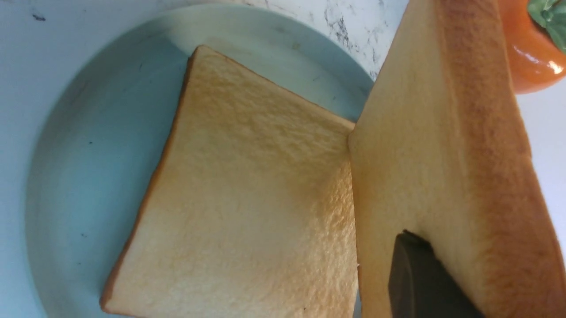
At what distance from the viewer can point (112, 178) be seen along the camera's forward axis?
15.9 cm

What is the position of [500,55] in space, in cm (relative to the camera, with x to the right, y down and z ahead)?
(4.7, -2.4, 8.8)

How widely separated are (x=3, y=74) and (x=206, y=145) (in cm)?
8.0

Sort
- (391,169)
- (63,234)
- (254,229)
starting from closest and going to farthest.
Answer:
1. (391,169)
2. (63,234)
3. (254,229)

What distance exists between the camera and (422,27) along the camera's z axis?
4.00 inches

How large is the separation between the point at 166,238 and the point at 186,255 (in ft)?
0.034

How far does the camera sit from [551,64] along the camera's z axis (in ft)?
0.827

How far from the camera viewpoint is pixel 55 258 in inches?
5.87

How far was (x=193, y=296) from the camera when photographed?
0.157m

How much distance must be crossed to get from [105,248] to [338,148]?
0.368 ft

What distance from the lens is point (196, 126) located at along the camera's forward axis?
165 mm

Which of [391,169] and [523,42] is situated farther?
[523,42]

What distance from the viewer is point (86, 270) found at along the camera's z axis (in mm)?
151

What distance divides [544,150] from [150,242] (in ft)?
1.113

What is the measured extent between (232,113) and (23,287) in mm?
103

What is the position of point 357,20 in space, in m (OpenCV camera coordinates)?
(0.045, -0.089, 0.249)

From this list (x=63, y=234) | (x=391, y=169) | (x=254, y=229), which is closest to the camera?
(x=391, y=169)

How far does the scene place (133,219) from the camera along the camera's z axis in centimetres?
16.1

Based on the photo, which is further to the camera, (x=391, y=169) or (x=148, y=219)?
(x=148, y=219)

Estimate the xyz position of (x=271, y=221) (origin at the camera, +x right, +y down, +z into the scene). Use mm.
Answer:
(-6, 26, 177)

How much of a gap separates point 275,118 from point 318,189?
4.0 centimetres

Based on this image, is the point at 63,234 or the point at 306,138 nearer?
the point at 63,234

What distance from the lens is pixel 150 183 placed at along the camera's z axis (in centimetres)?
15.9
